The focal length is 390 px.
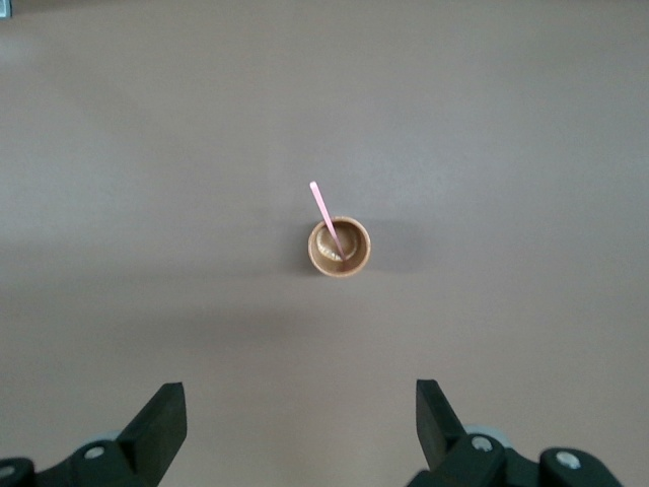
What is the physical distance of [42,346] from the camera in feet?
2.189

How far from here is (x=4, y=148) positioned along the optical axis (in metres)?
0.634

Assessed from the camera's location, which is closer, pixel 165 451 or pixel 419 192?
pixel 165 451

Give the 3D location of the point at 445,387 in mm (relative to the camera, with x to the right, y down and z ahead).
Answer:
(201, 240, 661)

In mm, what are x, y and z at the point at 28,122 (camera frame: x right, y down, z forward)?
(-483, -199, 630)

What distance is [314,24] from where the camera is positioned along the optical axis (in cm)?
61.0

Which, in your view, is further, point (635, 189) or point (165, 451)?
point (635, 189)

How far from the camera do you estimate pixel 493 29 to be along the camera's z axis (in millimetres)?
607

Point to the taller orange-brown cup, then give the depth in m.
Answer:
(340, 250), 0.619 m

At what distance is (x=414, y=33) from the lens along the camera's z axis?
60.9 cm

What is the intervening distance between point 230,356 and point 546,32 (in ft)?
2.383

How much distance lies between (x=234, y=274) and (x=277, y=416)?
0.839ft

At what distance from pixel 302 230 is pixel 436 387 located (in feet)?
1.685

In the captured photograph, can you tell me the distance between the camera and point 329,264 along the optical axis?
0.595m

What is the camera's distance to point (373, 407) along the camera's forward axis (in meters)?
0.667

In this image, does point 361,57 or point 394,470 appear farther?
point 394,470

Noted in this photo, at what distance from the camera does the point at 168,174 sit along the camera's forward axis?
636 millimetres

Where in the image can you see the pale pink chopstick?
[325, 211]

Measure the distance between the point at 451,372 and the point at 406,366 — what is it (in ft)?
0.255
